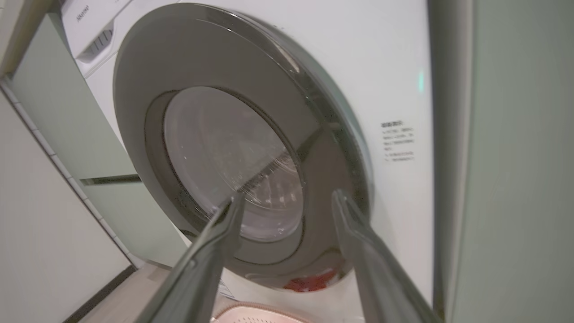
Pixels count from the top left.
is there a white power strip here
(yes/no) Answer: No
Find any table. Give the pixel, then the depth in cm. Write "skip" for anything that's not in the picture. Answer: skip
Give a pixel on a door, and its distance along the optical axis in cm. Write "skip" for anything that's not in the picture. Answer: (148, 67), 30.9 cm
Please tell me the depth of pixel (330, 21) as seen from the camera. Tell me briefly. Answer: Depth: 21.2 cm.
